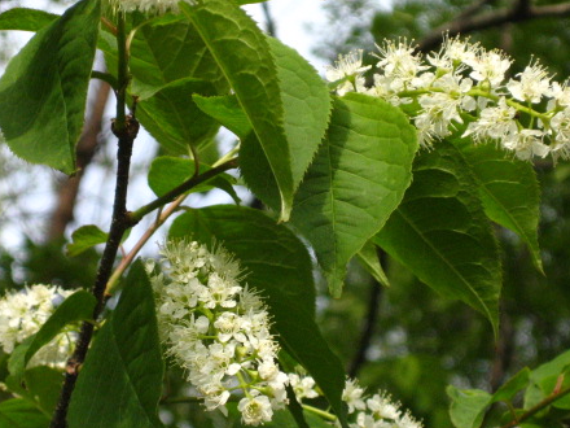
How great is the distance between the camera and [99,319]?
3.64ft

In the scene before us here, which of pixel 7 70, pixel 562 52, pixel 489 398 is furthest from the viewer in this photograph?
pixel 562 52

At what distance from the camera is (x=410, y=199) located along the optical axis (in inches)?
39.4

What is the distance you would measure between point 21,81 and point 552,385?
1090 mm

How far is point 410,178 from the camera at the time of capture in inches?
34.6

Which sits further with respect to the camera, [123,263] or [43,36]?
[123,263]

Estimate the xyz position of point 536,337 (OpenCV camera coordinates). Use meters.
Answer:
(3.64, 1.79, 11.47)

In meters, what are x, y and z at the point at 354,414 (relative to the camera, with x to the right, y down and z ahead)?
(0.13, 0.36, 1.46)

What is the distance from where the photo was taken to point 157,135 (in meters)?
1.16

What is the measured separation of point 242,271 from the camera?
3.73 ft

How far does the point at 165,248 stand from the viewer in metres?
1.16

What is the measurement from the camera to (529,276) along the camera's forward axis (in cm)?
986

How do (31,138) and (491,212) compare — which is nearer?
(31,138)

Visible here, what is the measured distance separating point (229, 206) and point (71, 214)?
226 inches

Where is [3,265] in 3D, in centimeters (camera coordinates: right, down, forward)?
(-157, 28, 448)

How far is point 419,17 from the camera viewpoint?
10297 millimetres

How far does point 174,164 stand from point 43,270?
354cm

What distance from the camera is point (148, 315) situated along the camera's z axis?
36.7 inches

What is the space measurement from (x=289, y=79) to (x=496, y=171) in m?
0.34

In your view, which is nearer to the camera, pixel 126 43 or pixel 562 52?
pixel 126 43

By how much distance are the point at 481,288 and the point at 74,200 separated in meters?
5.90

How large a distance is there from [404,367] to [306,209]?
15.8 ft

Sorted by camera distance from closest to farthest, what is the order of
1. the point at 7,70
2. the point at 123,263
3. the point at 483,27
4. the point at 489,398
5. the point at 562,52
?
1. the point at 7,70
2. the point at 123,263
3. the point at 489,398
4. the point at 483,27
5. the point at 562,52
